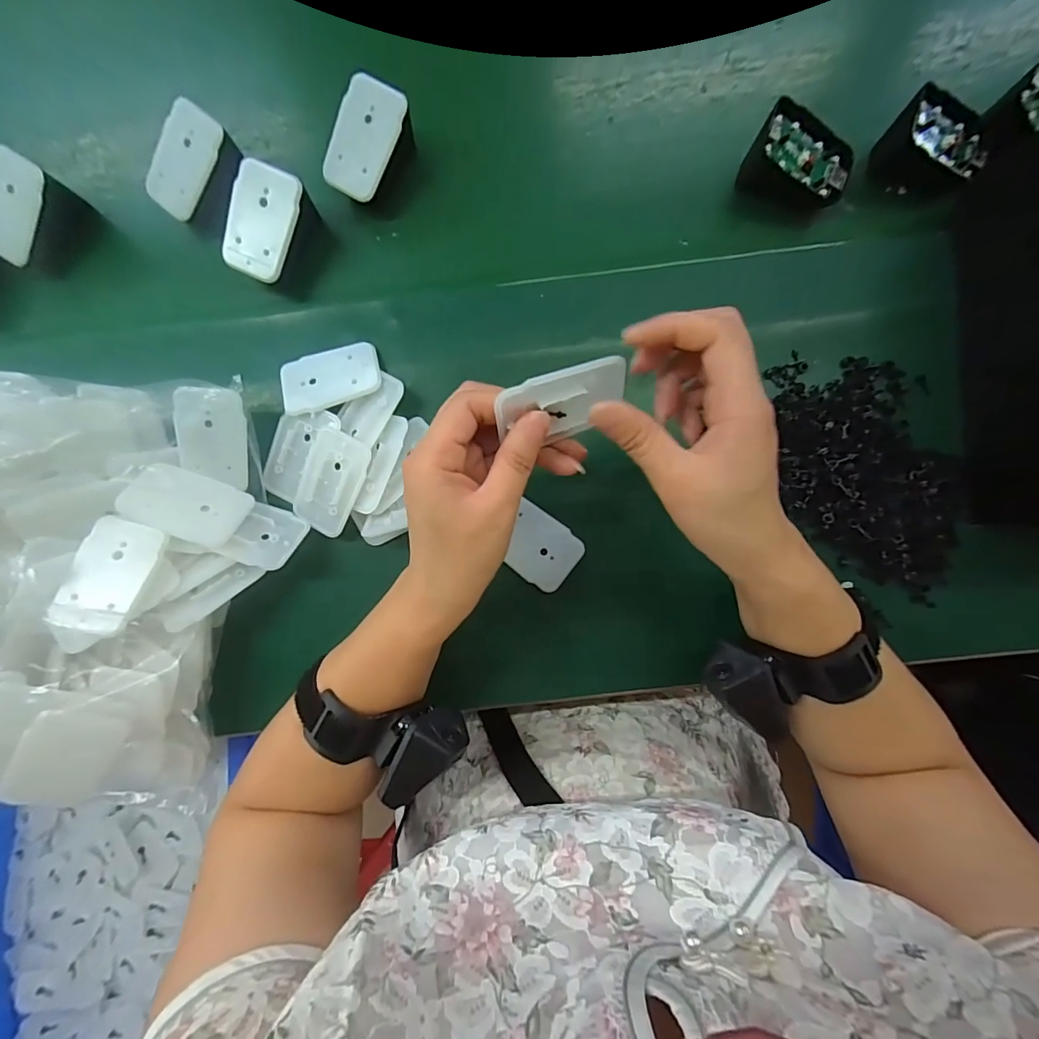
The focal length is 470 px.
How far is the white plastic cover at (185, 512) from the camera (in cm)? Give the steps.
Edge pixels: (128, 485), (240, 524)
Physical span ≈ 7.6 cm
Apparent span = √((240 − 128)² + (524 − 485)²) = 119 px
Depth = focal length × physical span / apparent span = 470 × 7.6 / 119 = 30.0 cm
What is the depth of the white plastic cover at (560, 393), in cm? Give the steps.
Edge pixels: (496, 422), (625, 385)
Physical span ≈ 6.8 cm
Apparent span = √((625 − 496)² + (422 − 385)²) = 134 px
Depth = focal length × physical span / apparent span = 470 × 6.8 / 134 = 23.9 cm
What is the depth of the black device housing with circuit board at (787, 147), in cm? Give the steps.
Edge pixels: (805, 107), (754, 197)
Physical span ≈ 7.2 cm
Apparent span = √((805 − 754)² + (197 − 107)²) = 103 px
Depth = focal length × physical span / apparent span = 470 × 7.2 / 103 = 32.9 cm
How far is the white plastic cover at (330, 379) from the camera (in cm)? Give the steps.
Edge pixels: (281, 391), (379, 367)
Physical span ≈ 7.0 cm
Apparent span = √((379 − 281)² + (391 − 367)²) = 101 px
Depth = focal length × physical span / apparent span = 470 × 7.0 / 101 = 32.6 cm
